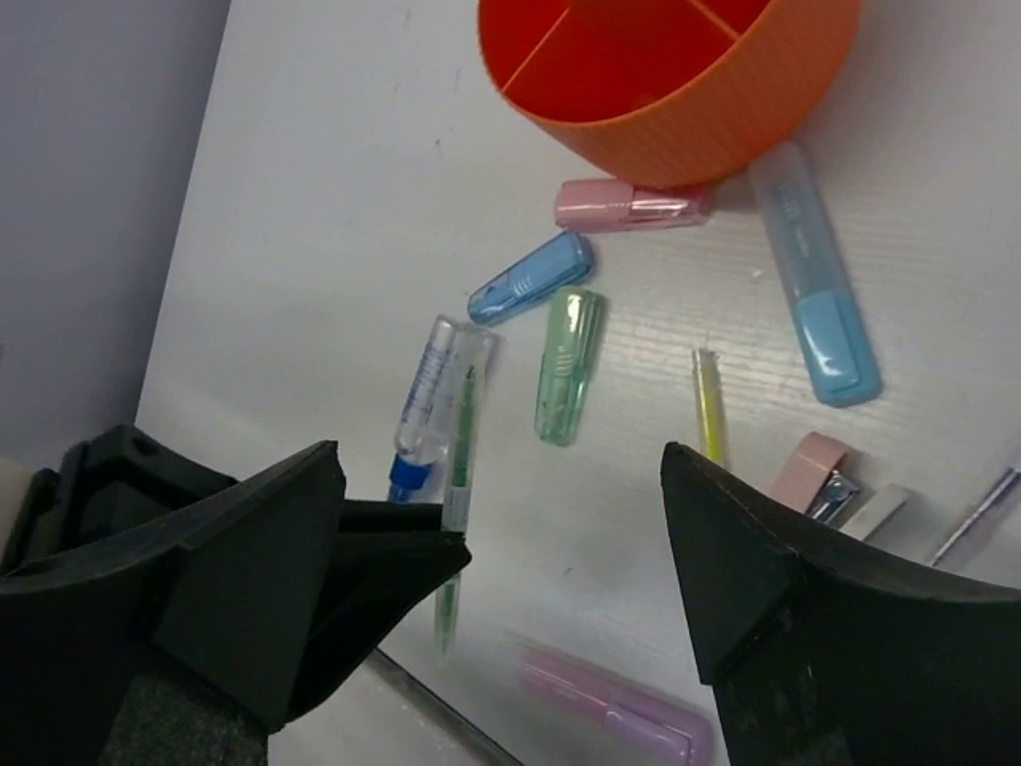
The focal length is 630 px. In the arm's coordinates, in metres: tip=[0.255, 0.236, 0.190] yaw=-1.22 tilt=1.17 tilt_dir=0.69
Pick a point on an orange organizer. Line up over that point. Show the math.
Orange organizer: pixel (568, 67)
Spot straight below the gripper: (747, 474)
Gap right in the picture ≈ -0.036 m
Gap up in the picture ≈ 0.172 m
Picture right, in the arm's axes = (cos(yaw), sin(yaw)) = (cos(-1.22), sin(-1.22)) = (0.344, -0.939)
Picture up, in the arm's axes = (-sin(yaw), cos(yaw)) = (0.939, 0.344)
Move = gap right × picture right + gap up × picture up = -0.036 × (0.344, -0.939) + 0.172 × (0.939, 0.344) = (0.149, 0.093) m
Goal = tip + move = (0.255, 0.236) + (0.149, 0.093) = (0.404, 0.329) m
Distance to move = √(0.149² + 0.093²) = 0.176 m
Lined up before the move (within 0.02 m)? 0.176 ≥ 0.02, so no
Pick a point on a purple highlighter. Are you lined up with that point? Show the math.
Purple highlighter: pixel (672, 733)
Spot straight below the gripper: (747, 474)
Gap right in the picture ≈ -0.037 m
Gap up in the picture ≈ -0.114 m
Picture right, in the arm's axes = (cos(yaw), sin(yaw)) = (cos(-1.22), sin(-1.22)) = (0.344, -0.939)
Picture up, in the arm's axes = (-sin(yaw), cos(yaw)) = (0.939, 0.344)
Move = gap right × picture right + gap up × picture up = -0.037 × (0.344, -0.939) + (-0.114) × (0.939, 0.344) = (-0.120, -0.004) m
Goal = tip + move = (0.255, 0.236) + (-0.120, -0.004) = (0.135, 0.232) m
Distance to move = √((-0.120)² + (-0.004)²) = 0.120 m
Lined up (within 0.02 m)? 0.120 ≥ 0.02, so no
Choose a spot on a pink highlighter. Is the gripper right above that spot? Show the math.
Pink highlighter: pixel (591, 206)
Spot straight below the gripper: (747, 474)
Gap right in the picture ≈ -0.067 m
Gap up in the picture ≈ 0.141 m
Picture right, in the arm's axes = (cos(yaw), sin(yaw)) = (cos(-1.22), sin(-1.22)) = (0.344, -0.939)
Picture up, in the arm's axes = (-sin(yaw), cos(yaw)) = (0.939, 0.344)
Move = gap right × picture right + gap up × picture up = -0.067 × (0.344, -0.939) + 0.141 × (0.939, 0.344) = (0.109, 0.111) m
Goal = tip + move = (0.255, 0.236) + (0.109, 0.111) = (0.364, 0.347) m
Distance to move = √(0.109² + 0.111²) = 0.156 m
Lined up (within 0.02 m)? 0.156 ≥ 0.02, so no
